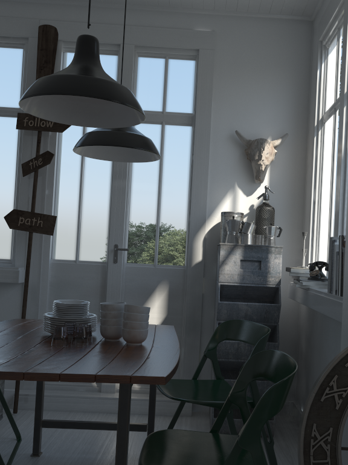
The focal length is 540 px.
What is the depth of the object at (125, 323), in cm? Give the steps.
Endpoints: (100, 323), (148, 323)
Actual span ≈ 26.5 cm
Span in pixels = 148 - 100 = 48 px
Depth = focal length * actual span / span in pixels = 540 * 26.5 / 48 = 298.1 cm
